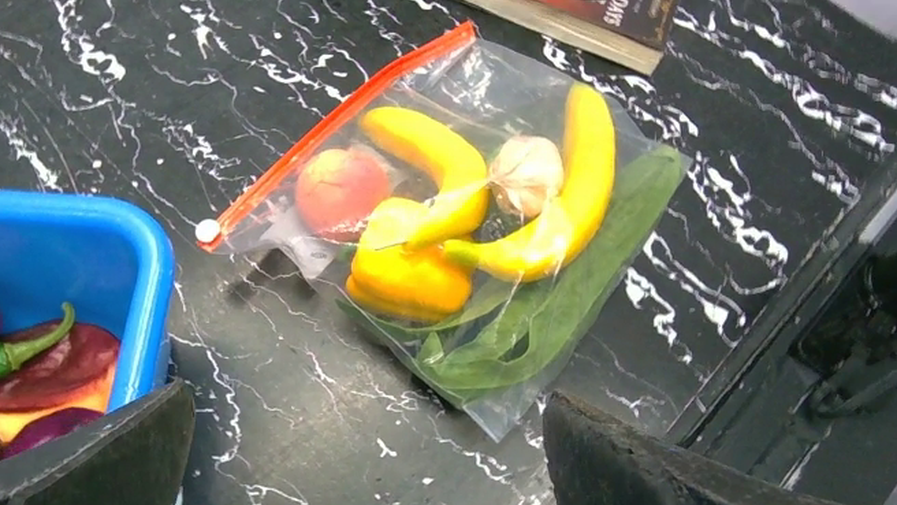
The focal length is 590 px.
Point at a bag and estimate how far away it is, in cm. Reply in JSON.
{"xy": [461, 204], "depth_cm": 35.3}
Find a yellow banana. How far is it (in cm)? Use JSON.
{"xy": [525, 256], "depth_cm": 34.4}
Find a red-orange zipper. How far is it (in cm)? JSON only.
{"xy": [457, 37], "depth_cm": 43.2}
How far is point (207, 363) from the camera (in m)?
0.409
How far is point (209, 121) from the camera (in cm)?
47.4
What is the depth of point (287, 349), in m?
0.414
